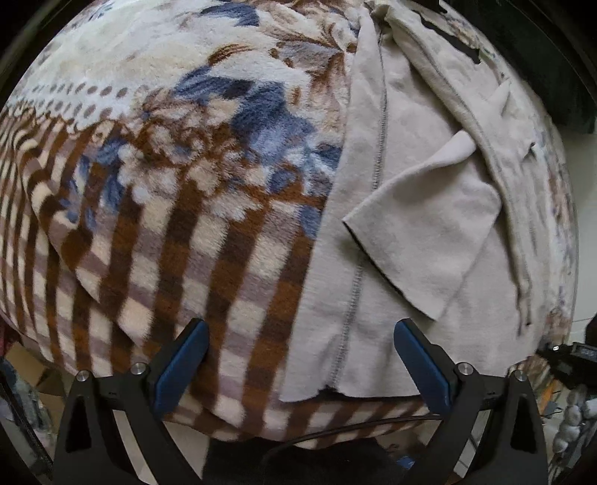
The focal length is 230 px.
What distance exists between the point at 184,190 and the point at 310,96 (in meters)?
0.100

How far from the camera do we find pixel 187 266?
0.117m

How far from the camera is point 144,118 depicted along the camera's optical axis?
0.107 metres

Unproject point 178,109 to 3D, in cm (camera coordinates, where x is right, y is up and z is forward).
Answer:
(-7.7, 9.1, 11.0)

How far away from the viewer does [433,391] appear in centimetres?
6.6

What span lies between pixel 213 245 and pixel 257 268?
0.090 feet

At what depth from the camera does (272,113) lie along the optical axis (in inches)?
4.81

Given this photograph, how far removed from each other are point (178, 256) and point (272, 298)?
0.058m

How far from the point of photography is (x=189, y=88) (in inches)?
4.36

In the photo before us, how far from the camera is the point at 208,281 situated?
119 millimetres

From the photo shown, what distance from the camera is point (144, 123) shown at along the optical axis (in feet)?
0.350

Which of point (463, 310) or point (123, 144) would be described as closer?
point (123, 144)

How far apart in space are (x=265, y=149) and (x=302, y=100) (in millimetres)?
44

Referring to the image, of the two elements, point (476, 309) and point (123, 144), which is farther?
point (476, 309)

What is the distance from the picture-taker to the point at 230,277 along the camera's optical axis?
12.1 cm

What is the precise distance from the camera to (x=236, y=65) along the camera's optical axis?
4.47 inches

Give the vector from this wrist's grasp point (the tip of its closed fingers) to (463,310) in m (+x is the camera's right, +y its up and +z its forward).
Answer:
(0.133, -0.013, 0.016)

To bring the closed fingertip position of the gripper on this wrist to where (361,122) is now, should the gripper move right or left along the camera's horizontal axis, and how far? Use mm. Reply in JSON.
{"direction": "right", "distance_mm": 40}

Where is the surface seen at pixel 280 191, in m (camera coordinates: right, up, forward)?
(-0.011, 0.033, 0.124)

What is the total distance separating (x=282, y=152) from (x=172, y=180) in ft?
0.217

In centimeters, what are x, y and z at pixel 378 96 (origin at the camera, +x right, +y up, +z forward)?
(5.8, 11.4, 13.3)

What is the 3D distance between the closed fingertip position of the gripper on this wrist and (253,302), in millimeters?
27
